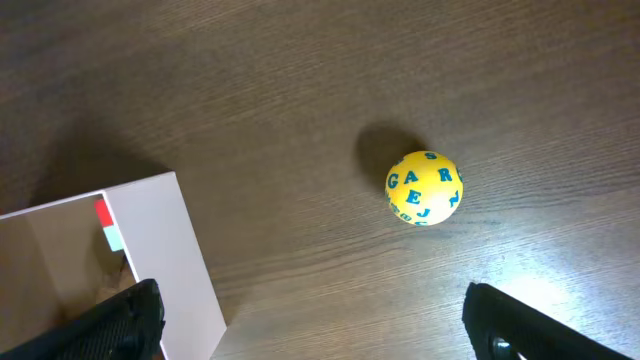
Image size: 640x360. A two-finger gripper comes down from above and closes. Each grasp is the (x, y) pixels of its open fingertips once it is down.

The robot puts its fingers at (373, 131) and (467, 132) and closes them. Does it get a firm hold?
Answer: No

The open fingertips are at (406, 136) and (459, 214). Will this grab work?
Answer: Yes

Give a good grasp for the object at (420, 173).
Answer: [[391, 224], [450, 146]]

